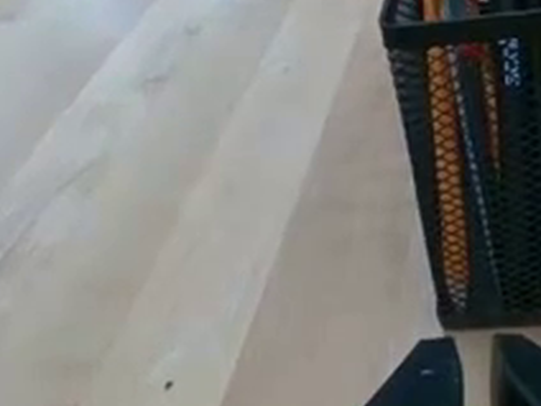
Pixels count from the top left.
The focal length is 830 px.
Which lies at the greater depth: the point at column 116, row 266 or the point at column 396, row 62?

point at column 116, row 266

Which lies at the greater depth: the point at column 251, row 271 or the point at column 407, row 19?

point at column 251, row 271

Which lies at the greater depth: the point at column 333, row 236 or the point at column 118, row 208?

point at column 118, row 208

